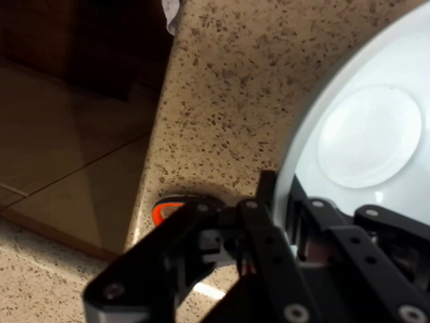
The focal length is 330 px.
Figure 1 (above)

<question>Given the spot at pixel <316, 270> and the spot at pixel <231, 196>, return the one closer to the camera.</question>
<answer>the spot at pixel <316, 270></answer>
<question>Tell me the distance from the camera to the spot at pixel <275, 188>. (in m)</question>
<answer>about 0.143 metres</answer>
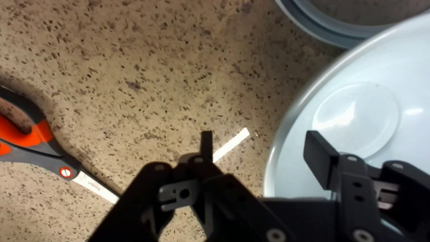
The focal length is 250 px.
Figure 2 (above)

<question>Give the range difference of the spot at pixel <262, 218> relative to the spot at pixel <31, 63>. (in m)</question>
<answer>about -0.121 metres</answer>
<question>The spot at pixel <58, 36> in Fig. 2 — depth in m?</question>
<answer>about 0.189 metres</answer>
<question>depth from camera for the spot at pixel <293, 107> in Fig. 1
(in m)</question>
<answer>about 0.242 metres</answer>
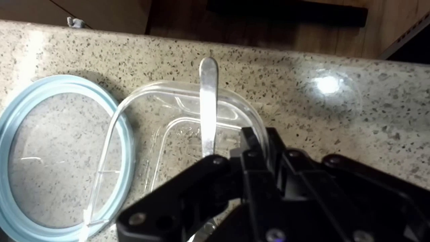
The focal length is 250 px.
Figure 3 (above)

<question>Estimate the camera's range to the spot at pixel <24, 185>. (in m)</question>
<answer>about 0.291 metres</answer>
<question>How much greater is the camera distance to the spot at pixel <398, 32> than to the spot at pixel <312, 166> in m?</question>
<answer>about 0.888 metres</answer>
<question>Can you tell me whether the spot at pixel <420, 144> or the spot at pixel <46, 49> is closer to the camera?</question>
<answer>the spot at pixel <420, 144></answer>
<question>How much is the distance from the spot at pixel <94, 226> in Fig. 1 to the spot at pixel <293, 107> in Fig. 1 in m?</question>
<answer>about 0.314 metres</answer>
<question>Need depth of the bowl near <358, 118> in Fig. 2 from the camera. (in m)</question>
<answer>about 0.199 metres</answer>
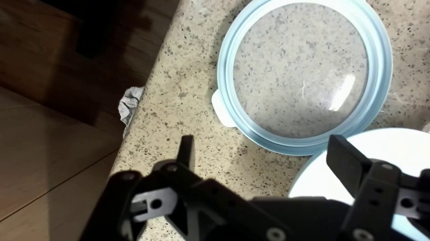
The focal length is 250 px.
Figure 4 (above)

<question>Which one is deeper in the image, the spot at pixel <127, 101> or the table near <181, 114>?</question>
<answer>the spot at pixel <127, 101></answer>
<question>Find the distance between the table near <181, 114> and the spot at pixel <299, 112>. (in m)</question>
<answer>about 0.139 metres</answer>
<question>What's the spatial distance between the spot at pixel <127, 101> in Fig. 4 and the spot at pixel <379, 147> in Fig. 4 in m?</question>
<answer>about 0.324 metres</answer>
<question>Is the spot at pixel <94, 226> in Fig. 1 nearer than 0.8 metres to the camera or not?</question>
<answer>yep</answer>
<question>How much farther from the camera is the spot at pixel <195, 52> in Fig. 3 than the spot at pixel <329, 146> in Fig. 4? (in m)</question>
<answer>0.106 metres</answer>
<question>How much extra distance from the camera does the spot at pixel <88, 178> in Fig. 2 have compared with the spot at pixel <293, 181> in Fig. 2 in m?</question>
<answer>about 0.046 metres</answer>
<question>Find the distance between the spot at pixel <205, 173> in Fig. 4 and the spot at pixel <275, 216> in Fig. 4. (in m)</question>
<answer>about 0.222 metres</answer>
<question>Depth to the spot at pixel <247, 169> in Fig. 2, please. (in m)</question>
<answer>about 0.235 metres</answer>
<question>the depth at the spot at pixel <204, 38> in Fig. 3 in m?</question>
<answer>about 1.186 metres</answer>
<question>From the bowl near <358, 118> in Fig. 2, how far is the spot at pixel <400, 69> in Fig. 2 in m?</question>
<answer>about 0.046 metres</answer>
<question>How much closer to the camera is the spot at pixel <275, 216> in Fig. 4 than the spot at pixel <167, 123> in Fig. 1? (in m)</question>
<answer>0.180 metres</answer>
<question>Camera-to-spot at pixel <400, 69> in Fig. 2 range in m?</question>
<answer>about 0.172 metres</answer>
